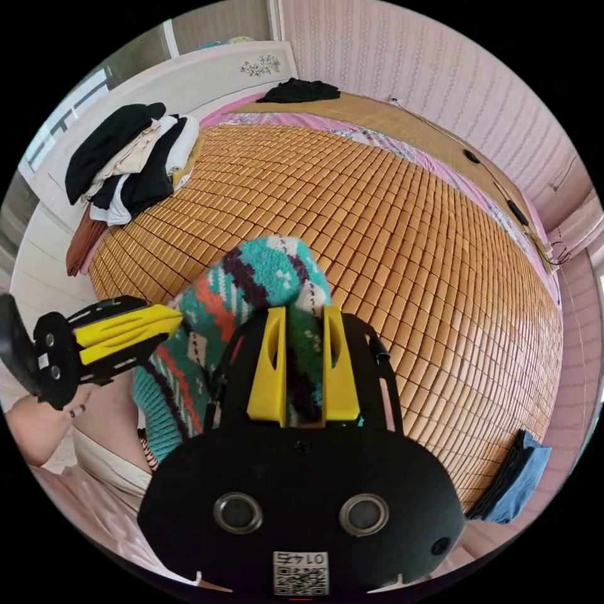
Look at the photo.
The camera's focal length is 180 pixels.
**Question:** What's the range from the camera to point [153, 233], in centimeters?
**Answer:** 32.2 centimeters.

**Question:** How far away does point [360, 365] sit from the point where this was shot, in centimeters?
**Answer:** 7.6 centimeters.

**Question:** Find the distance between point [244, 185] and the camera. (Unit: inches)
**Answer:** 13.5 inches.

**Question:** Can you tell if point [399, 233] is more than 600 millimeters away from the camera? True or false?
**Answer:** False.

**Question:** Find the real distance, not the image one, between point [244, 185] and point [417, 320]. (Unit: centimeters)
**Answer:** 45.9 centimeters.

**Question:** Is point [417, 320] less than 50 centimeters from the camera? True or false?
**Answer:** True.

